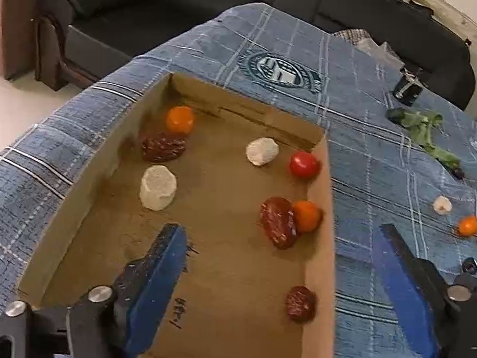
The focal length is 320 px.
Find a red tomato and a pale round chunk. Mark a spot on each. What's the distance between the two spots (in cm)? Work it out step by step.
Red tomato: pixel (305, 164), depth ≈ 35.0 cm
Pale round chunk: pixel (158, 188), depth ≈ 24.6 cm
Offset in the image plane ≈ 12.7 cm
Depth offset = 35.0 − 24.6 = 10.4 cm
Total distance = √(offset in the image plane² + depth offset²) = √(12.7² + 10.4²) = 16.4 cm
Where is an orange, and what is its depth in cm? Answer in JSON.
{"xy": [180, 118], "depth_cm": 32.1}
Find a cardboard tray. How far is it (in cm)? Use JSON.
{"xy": [327, 261], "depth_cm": 25.0}
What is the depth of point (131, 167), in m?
0.274
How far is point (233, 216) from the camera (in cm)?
28.4
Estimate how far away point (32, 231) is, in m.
0.187
